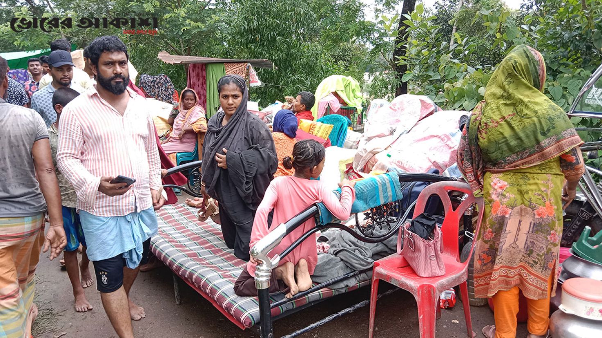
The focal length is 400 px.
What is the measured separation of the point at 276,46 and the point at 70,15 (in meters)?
7.05

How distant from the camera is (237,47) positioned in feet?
38.9

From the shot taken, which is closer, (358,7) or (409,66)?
(409,66)

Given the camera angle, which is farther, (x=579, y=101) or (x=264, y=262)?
(x=579, y=101)

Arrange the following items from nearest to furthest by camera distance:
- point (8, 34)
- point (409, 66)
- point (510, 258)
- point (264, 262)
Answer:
point (264, 262)
point (510, 258)
point (409, 66)
point (8, 34)

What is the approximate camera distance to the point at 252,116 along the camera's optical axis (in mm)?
3264

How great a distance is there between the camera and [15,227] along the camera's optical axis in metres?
2.07

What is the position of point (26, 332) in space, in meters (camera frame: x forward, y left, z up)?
(2.24, 1.54, -0.91)

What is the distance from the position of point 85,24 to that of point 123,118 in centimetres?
1291

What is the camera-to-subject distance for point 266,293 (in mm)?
2096

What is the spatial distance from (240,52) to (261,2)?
1628 millimetres

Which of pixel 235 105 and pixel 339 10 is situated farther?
pixel 339 10

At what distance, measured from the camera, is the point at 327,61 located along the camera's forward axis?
12711mm

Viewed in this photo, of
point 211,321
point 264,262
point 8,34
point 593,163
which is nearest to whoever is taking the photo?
point 264,262

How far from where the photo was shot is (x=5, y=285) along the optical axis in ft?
6.63

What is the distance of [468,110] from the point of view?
185 inches

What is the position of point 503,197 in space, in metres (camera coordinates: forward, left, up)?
(2.41, -1.21, -0.17)

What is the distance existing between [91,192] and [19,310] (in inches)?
28.7

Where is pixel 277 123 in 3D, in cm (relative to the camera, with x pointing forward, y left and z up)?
(505, 29, 57)

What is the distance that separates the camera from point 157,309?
126 inches

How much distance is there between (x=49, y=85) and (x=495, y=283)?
401cm

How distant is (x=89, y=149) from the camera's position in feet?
7.35

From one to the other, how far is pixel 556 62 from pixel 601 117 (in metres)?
1.77
